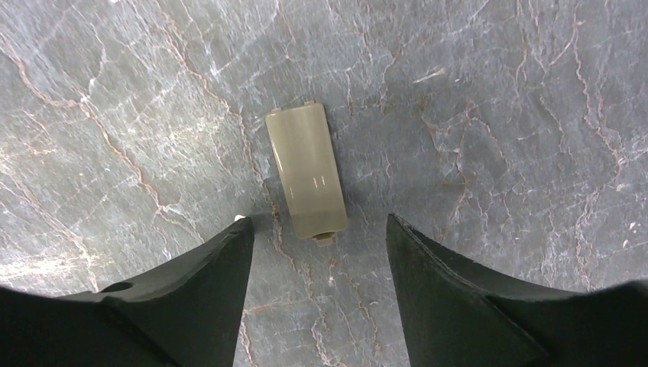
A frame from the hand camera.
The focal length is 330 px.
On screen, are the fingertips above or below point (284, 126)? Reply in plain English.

The fingertips appear below point (284, 126) in the image.

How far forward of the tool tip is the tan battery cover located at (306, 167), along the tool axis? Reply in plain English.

Counting only the direction the gripper points, the tan battery cover is ahead of the jaw tips by 1 centimetre.

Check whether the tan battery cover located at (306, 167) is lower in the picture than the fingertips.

No.

